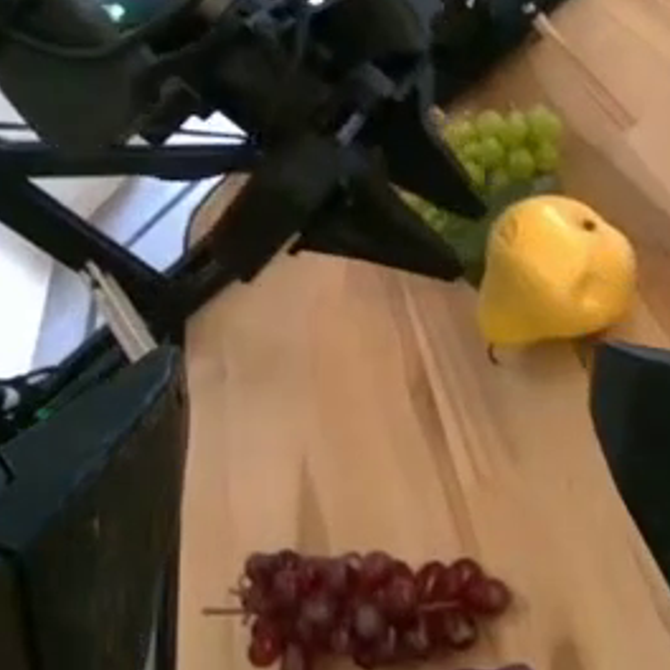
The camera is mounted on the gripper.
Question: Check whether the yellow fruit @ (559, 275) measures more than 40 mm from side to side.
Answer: yep

